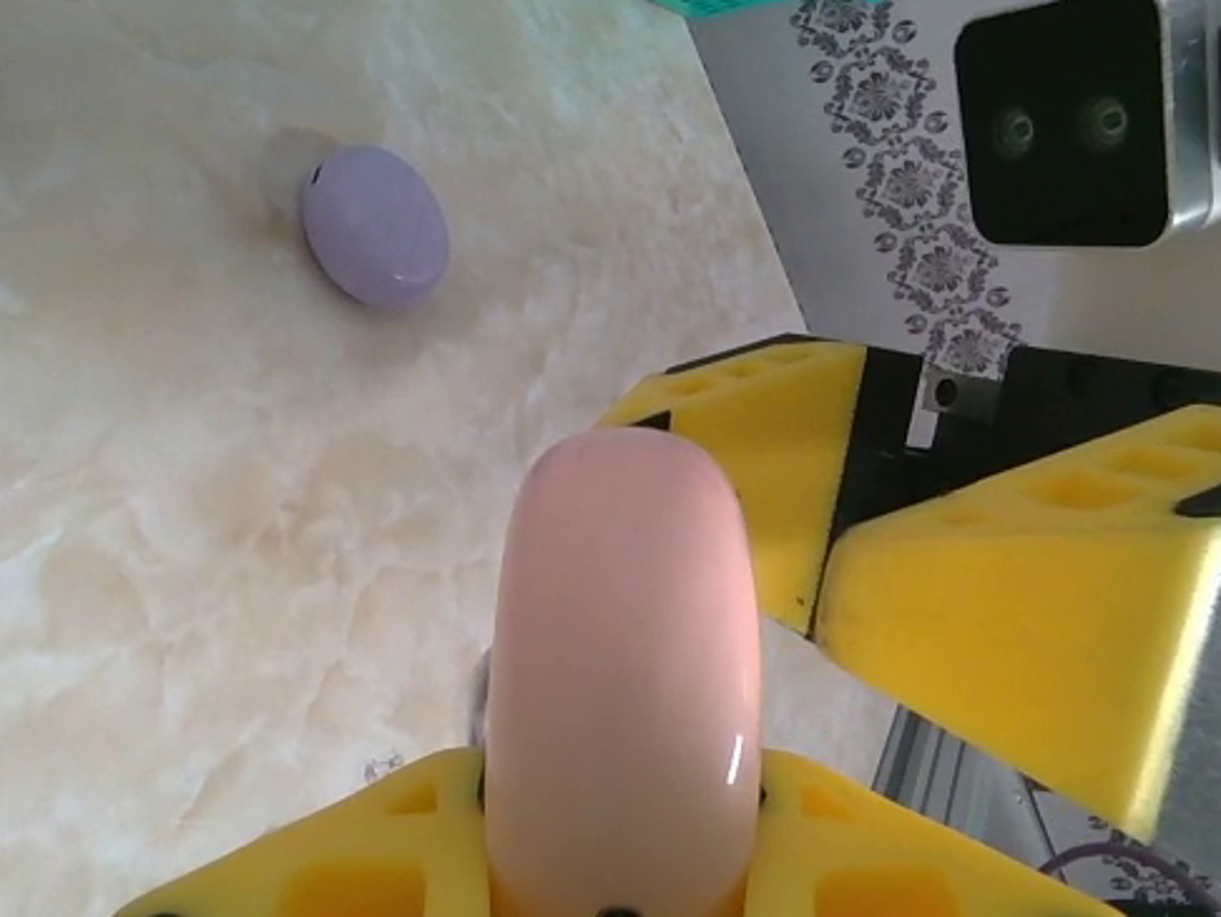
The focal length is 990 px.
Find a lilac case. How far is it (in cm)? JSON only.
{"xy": [375, 227], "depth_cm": 28.7}
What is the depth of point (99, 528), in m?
0.216
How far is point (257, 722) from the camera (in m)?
0.235
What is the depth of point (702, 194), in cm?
53.7
